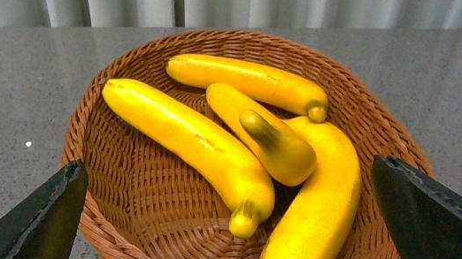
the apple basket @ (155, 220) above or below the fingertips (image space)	below
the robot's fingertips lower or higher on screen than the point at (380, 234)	higher
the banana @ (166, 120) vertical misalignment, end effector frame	10.2 cm down
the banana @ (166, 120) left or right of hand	left
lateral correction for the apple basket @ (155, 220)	left
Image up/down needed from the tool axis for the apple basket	down
